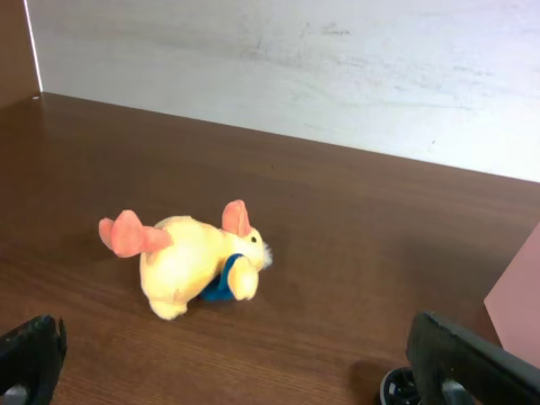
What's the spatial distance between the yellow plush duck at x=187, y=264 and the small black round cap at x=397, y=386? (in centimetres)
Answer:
16.5 centimetres
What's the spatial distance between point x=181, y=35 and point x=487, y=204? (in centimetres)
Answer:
52.0 centimetres
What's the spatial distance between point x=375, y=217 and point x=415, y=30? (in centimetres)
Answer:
27.7 centimetres
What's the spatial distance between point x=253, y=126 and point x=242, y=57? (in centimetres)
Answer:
11.4 centimetres
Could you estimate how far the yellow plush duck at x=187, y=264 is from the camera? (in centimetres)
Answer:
26.8 centimetres
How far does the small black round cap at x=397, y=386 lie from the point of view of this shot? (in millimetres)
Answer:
246 millimetres
